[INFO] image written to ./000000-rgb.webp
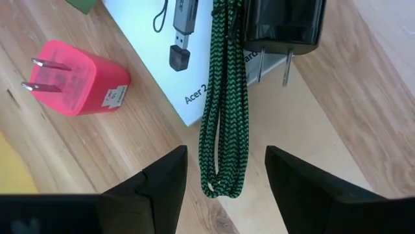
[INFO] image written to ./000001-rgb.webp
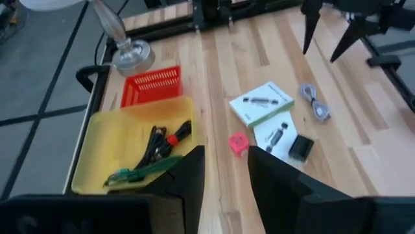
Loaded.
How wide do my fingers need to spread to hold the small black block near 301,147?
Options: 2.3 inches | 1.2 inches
1.2 inches
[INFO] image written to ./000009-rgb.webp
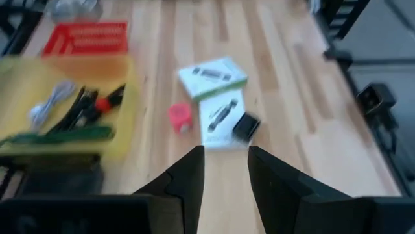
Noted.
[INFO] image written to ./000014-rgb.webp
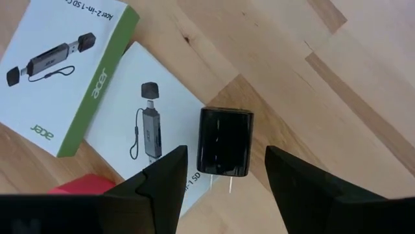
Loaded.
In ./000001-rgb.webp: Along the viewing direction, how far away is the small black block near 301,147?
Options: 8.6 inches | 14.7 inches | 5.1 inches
14.7 inches
